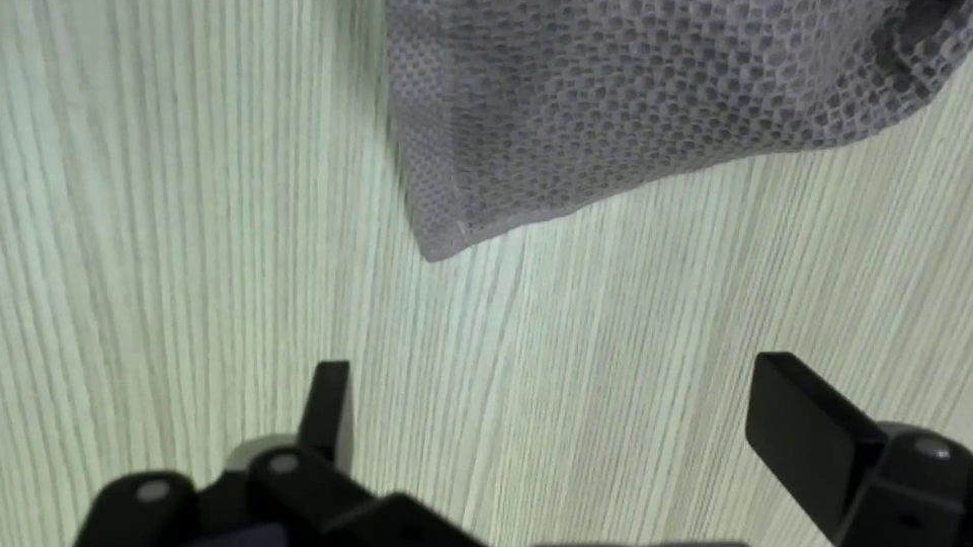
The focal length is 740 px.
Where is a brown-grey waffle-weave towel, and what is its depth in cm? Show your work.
Pixel: (611, 66)
Edge pixels: (394, 102), (925, 102)
Size in pixels = 925 - 394 = 531 px
True size ≈ 15.1 cm
Distance = focal length * true size / size in pixels = 740 * 15.1 / 531 = 21.0 cm
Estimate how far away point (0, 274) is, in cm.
25.1
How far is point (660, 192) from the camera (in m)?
0.279
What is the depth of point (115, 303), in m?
0.262
